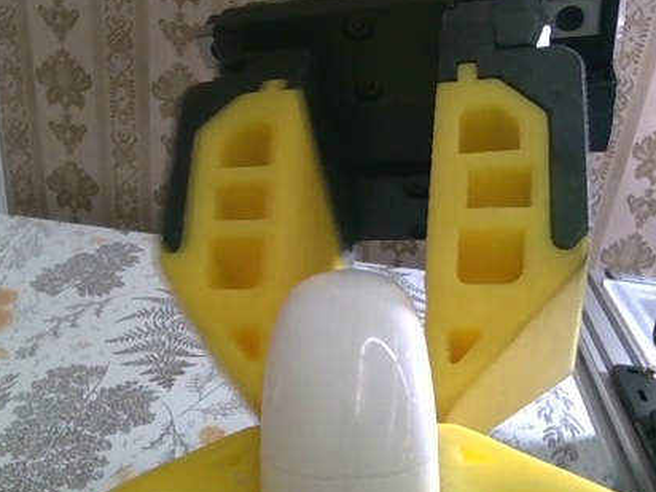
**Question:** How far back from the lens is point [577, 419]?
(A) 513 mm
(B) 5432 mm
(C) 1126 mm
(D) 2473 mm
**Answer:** (A)

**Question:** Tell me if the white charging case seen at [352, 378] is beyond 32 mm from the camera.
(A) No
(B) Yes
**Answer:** (B)

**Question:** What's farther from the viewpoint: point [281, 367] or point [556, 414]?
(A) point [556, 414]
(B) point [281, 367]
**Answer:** (A)

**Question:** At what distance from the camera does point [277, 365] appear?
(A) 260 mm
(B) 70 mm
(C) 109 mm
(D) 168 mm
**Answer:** (B)

